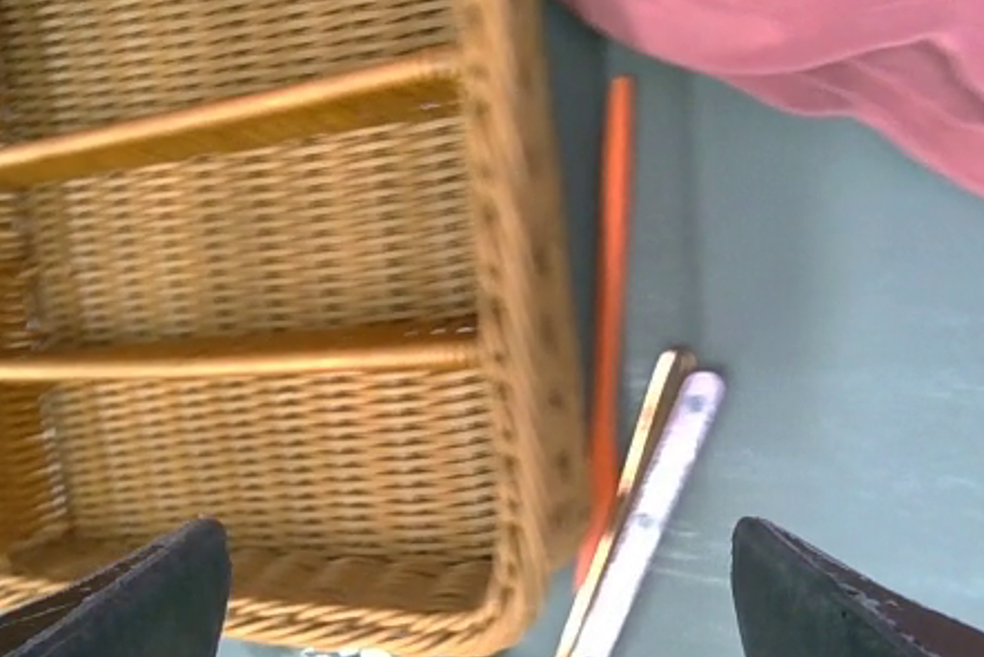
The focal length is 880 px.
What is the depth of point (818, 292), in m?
0.288
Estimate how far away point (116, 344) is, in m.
0.399
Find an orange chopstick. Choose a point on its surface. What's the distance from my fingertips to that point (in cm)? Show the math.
Where the fingertips would meet: pixel (478, 538), depth ≈ 14.9 cm
Orange chopstick: pixel (617, 161), depth ≈ 30.3 cm
Forward = object depth - fingertip depth = 30.3 - 14.9 = 15.4 cm
Right of the fingertips ≈ 4.4 cm
Down from the fingertips ≈ -11.0 cm
Distance = √(forward² + right² + down²) = √(15.4² + 4.4² + (-11.0)²) = 19.4 cm
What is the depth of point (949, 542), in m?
0.285
